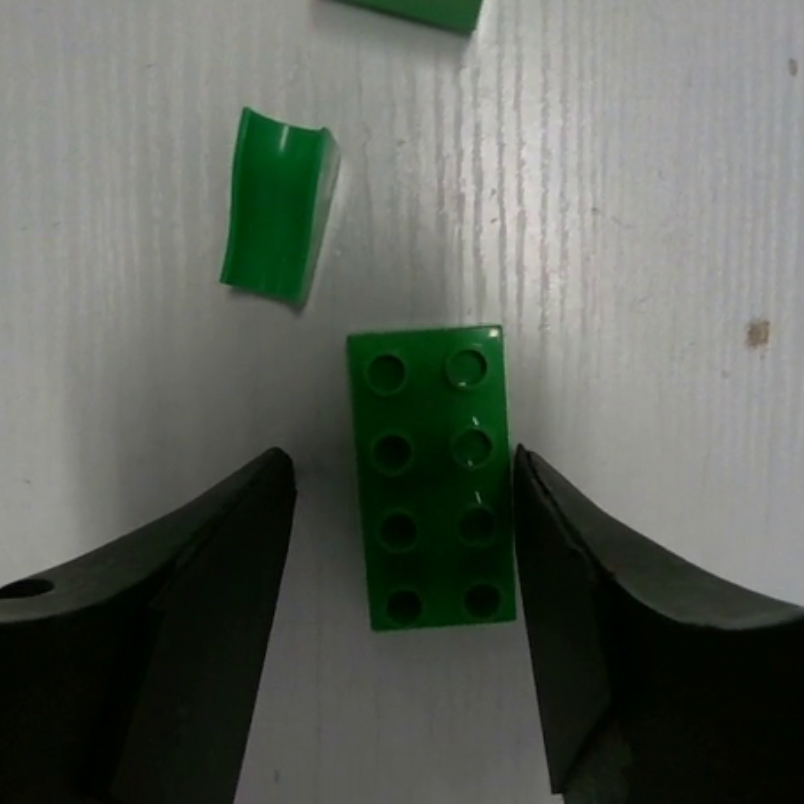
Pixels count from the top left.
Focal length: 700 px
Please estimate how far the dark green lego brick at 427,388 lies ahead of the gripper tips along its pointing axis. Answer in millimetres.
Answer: 9mm or so.
